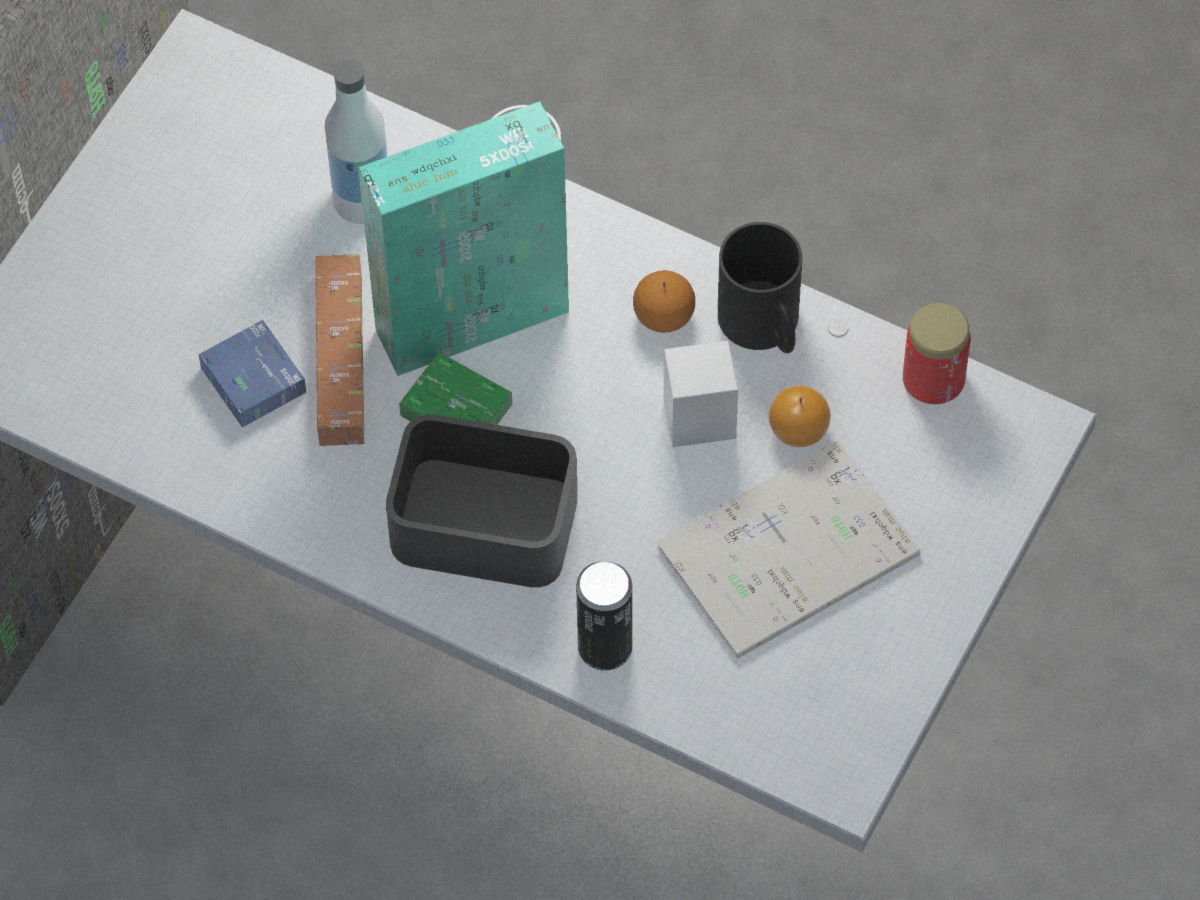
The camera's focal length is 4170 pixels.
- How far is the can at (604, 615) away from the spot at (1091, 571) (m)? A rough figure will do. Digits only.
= 1.1
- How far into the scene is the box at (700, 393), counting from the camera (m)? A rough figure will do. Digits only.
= 4.1
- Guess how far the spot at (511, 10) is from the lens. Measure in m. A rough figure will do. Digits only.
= 5.3
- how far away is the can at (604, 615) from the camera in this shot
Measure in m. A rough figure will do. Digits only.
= 3.9
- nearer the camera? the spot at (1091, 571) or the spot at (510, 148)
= spot at (510, 148)
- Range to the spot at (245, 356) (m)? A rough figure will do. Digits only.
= 4.2
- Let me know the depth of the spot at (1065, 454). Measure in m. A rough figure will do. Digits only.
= 4.1
